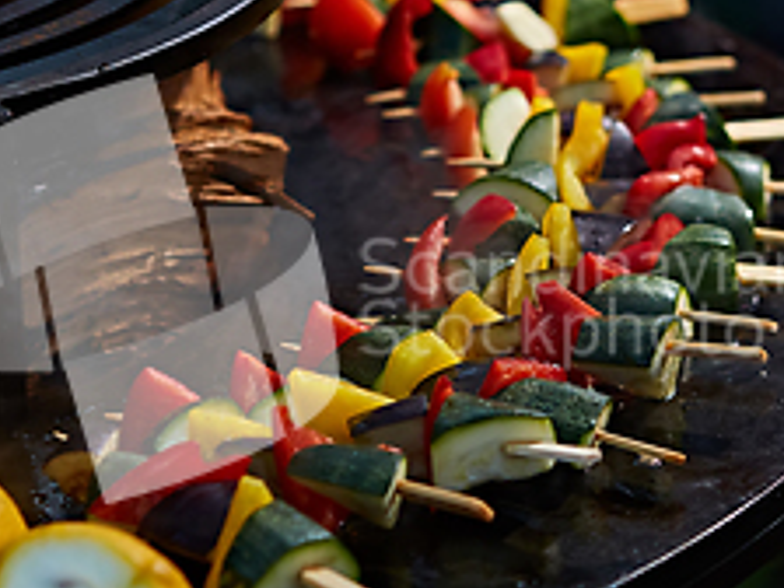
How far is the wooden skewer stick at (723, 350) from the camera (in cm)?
197.6
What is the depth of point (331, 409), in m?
1.890
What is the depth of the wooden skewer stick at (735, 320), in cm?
207.8
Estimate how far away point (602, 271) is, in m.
2.168
